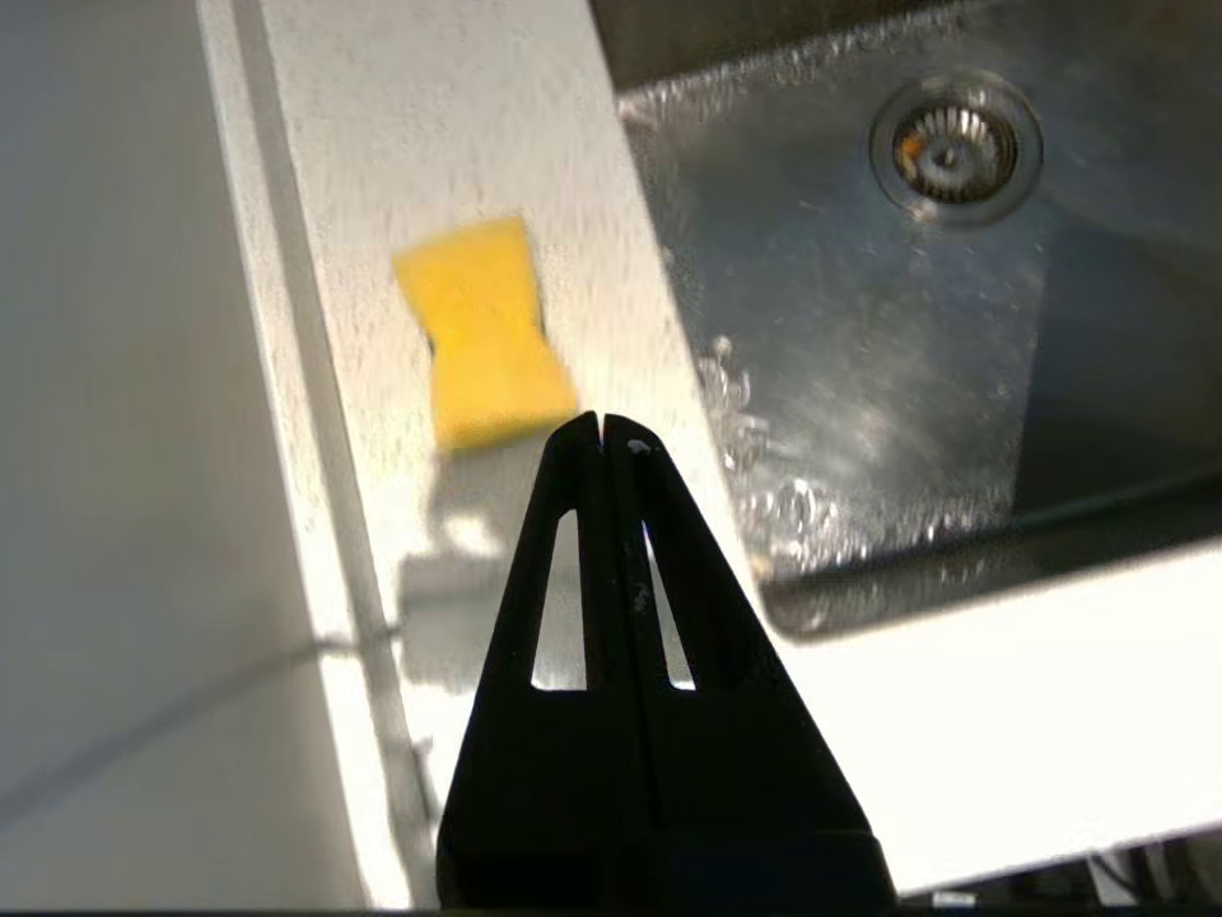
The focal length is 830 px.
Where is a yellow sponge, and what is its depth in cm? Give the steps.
Location: (503, 392)
Edges: (459, 231), (510, 438)
Span in the image = √((510 - 459)² + (438 - 231)²) = 213 px
Physical span ≈ 9.5 cm
Depth = focal length · physical span / span in the image = 830 · 9.5 / 213 = 37.0 cm
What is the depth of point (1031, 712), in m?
0.316
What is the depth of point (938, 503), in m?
0.524
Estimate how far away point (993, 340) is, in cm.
53.6
